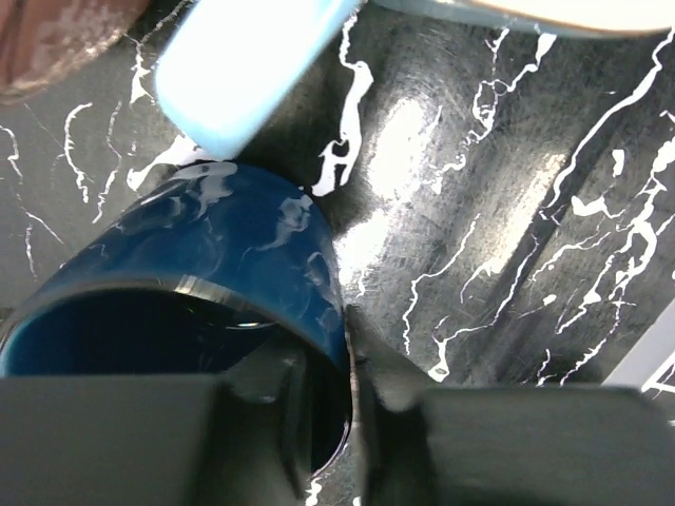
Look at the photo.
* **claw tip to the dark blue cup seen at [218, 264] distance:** 2.6 inches
